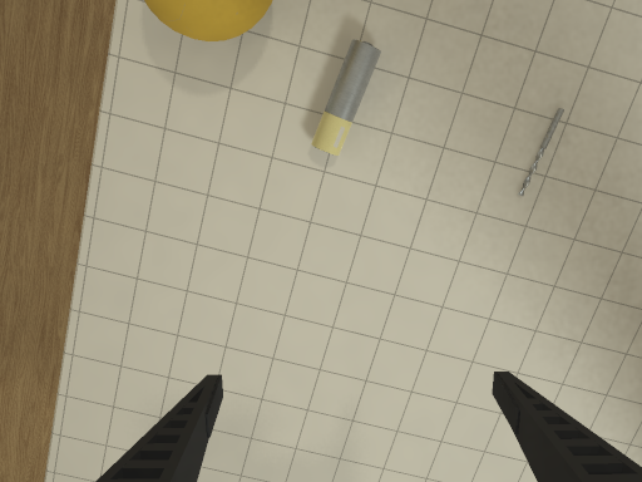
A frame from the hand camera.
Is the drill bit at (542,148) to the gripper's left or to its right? right
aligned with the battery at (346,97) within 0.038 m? No
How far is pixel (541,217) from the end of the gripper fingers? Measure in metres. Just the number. 0.230
